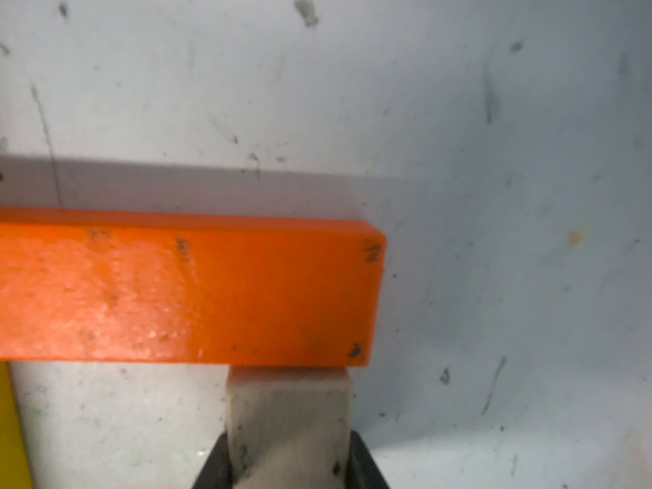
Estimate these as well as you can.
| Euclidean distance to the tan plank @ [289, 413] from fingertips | 3 cm |
